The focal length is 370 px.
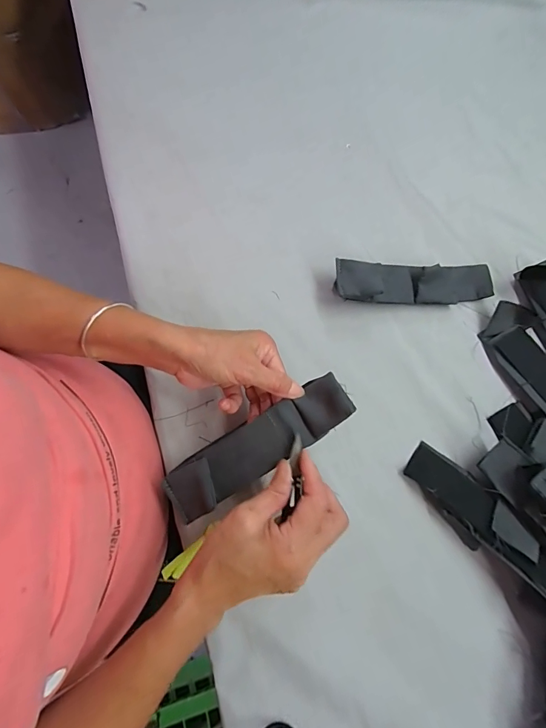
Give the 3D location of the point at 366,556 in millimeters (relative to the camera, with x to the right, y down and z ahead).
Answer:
(96, 192, 413)

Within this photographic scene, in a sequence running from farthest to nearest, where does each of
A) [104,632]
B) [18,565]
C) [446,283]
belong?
[446,283]
[104,632]
[18,565]

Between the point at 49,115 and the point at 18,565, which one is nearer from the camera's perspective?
the point at 18,565

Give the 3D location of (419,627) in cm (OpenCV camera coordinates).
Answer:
(14.0, 24.8, 39.8)

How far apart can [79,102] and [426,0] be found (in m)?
1.243

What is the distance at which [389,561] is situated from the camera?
1.352 feet

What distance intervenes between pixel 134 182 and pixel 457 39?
0.517 meters

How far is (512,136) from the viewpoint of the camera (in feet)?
1.653

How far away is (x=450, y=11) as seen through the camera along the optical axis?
0.495m

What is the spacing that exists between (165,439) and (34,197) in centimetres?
132.5

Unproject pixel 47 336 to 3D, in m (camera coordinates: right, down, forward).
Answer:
(-0.194, -0.027, 0.313)

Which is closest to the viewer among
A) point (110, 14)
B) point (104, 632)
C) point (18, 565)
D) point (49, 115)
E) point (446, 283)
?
point (18, 565)

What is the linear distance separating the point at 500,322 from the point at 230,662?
1.450 feet

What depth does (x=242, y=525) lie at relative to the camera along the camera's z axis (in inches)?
11.56

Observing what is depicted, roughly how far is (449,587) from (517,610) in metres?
0.062

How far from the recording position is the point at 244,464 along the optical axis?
0.340 meters

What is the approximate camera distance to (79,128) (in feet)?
4.108

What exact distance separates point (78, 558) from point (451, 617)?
0.348 m

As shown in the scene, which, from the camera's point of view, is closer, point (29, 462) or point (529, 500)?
point (29, 462)

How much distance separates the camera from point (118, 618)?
13.62 inches

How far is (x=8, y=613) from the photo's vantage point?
21.6 centimetres

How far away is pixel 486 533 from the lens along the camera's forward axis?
0.372 m

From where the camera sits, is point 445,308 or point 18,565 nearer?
point 18,565
